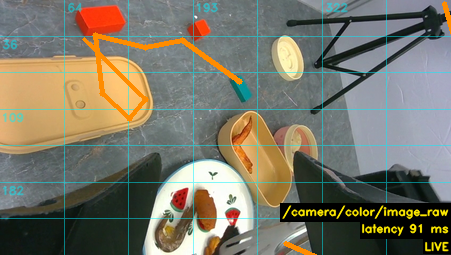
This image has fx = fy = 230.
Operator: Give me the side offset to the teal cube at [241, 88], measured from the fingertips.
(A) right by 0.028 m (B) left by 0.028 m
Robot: (A)
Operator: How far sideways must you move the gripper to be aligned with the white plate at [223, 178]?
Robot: Left by 0.007 m
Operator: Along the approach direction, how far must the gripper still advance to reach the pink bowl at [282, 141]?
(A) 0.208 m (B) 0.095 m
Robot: (A)
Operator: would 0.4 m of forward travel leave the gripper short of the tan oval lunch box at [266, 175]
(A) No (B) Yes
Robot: (A)
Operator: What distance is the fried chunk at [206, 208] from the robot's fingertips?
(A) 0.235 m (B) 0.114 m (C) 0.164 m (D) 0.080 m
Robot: (A)
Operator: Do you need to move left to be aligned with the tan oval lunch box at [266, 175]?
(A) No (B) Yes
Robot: (A)
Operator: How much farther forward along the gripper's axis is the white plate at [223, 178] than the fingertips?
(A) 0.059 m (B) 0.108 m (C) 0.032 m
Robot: (B)
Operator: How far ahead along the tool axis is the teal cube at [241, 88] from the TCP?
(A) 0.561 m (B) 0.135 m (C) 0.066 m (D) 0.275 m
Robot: (D)
